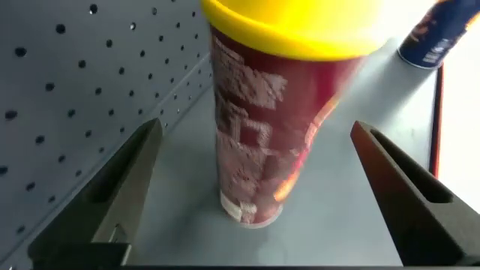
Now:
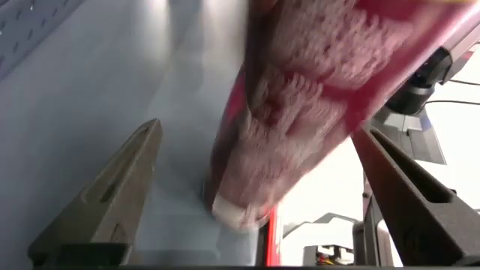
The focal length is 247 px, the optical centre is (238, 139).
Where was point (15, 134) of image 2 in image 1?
[180, 182]
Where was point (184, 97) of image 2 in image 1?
[327, 174]
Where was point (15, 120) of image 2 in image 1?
[181, 168]
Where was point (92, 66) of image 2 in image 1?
hidden
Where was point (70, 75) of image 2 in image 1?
hidden
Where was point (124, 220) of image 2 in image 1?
on the gripper
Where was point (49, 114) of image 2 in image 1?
[206, 167]
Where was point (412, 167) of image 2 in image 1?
on the gripper
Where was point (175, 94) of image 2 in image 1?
[318, 168]
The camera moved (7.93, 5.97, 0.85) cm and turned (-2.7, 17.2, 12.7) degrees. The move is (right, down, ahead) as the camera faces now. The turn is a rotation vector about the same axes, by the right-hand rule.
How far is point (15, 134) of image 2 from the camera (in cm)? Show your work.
In image 1: (180, 182)
Lens distortion: small
Corrected for the turn = (180, 182) rotated by (2.7, -17.2, -12.7) degrees = (106, 196)
Parallax in x = 106 - 15 = 91 px
Pixels from centre = 106 - 238 = -132 px
Depth = (focal length × move right - pixels from centre × move ahead) / parallax = (247 × 7.93 - (-132) × 0.85) / 91 = (1958.71 - (-112.2)) / 91 = 2070.91 / 91 = 22.8 cm
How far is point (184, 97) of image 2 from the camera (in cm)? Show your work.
In image 1: (327, 174)
Lens distortion: small
Corrected for the turn = (327, 174) rotated by (2.7, -17.2, -12.7) degrees = (253, 149)
Parallax in x = 253 - 184 = 69 px
Pixels from centre = 253 - 238 = 15 px
Depth = (focal length × move right - pixels from centre × move ahead) / parallax = (247 × 7.93 - 15 × 0.85) / 69 = (1958.71 - 12.75) / 69 = 1945.96 / 69 = 28.2 cm
